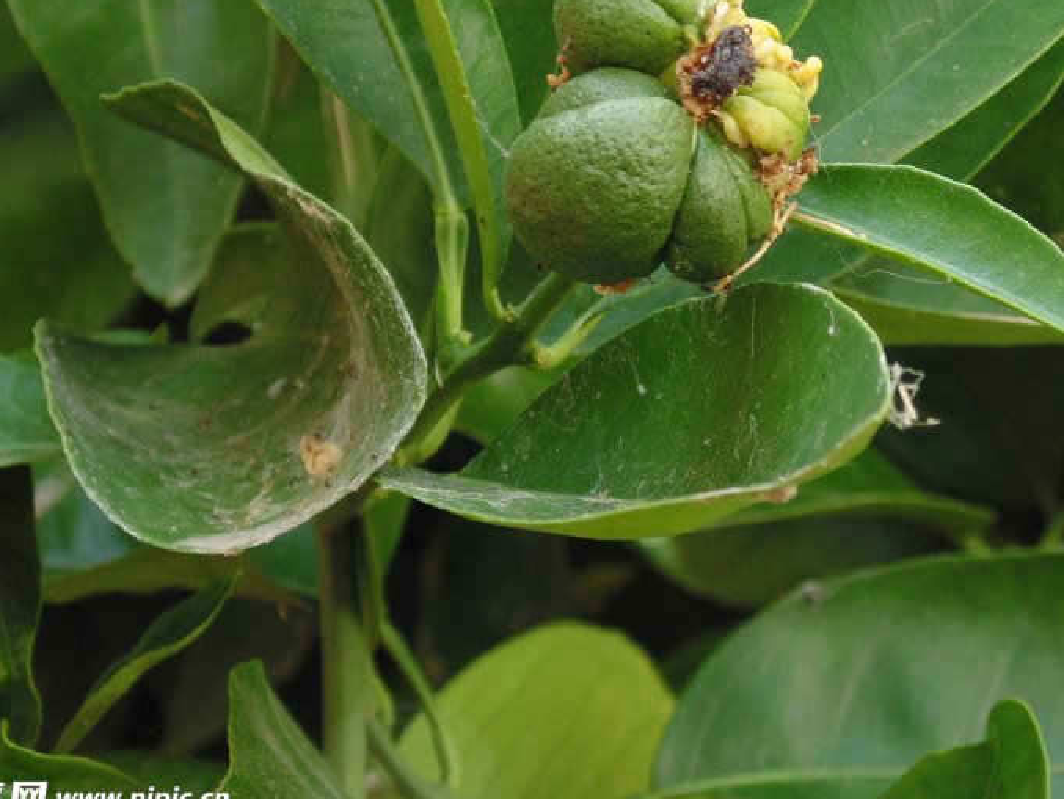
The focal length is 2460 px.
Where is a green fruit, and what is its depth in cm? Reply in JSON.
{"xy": [628, 184], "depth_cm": 30.9}
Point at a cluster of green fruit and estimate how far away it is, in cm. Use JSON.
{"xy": [658, 120], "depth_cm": 31.2}
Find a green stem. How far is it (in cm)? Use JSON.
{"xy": [344, 656], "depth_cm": 39.4}
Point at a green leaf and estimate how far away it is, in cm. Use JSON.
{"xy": [441, 3], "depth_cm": 33.0}
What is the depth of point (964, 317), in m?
0.394
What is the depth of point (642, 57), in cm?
32.2
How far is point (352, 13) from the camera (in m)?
0.377
